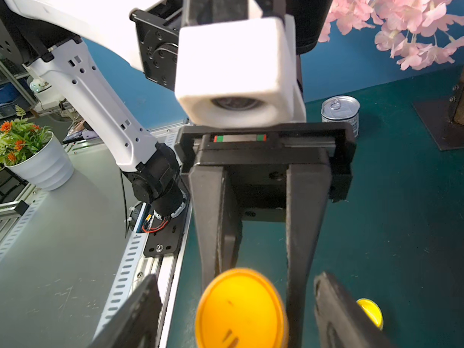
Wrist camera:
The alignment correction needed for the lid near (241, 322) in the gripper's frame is 0.2 centimeters to the right and 0.1 centimeters down.
